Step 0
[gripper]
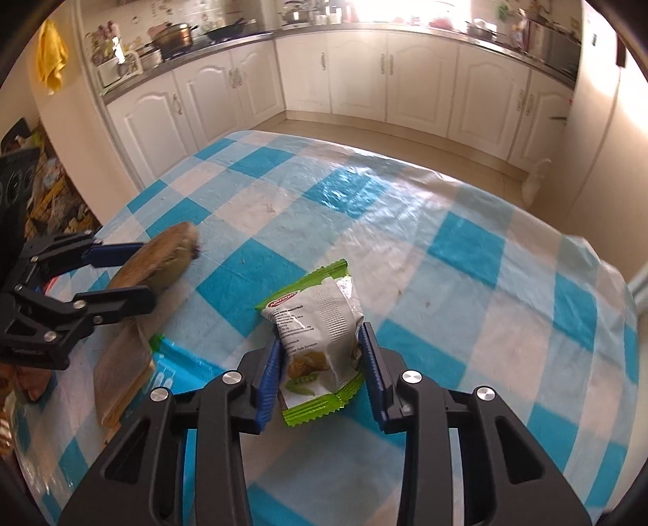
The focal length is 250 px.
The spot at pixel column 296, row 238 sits 17.4 centimetres from the camera.
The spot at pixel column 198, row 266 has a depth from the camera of 16.5 centimetres.
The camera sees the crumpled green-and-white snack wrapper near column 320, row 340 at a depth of 10.6 centimetres.
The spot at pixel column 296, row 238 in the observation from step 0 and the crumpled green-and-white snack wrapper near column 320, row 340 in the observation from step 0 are 8.8 centimetres apart.
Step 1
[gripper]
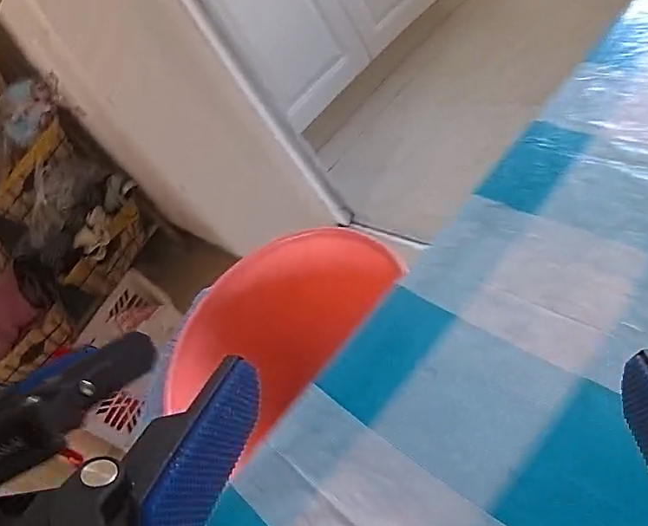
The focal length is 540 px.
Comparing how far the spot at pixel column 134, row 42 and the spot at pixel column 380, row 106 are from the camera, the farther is the spot at pixel column 380, row 106.
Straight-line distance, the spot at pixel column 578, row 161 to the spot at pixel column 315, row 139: 129.0 centimetres.
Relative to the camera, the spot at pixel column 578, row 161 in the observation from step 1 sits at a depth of 22.3 centimetres.
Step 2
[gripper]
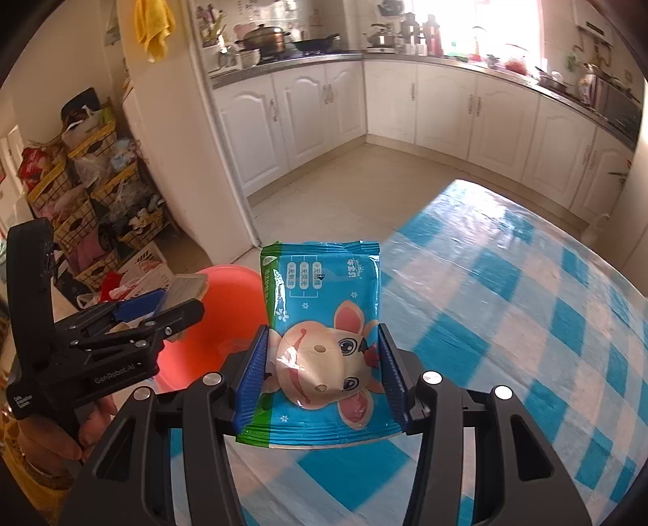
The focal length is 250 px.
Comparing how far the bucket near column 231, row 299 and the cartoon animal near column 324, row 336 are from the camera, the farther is the bucket.
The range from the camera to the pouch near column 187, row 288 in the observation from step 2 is 18.6 centimetres.
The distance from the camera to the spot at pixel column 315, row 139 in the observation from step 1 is 147.0 centimetres.
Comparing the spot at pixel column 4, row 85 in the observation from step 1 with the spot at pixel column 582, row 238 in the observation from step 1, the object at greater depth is the spot at pixel column 4, row 85 in the observation from step 1.
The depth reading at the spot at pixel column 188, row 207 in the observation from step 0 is 21.0 centimetres.
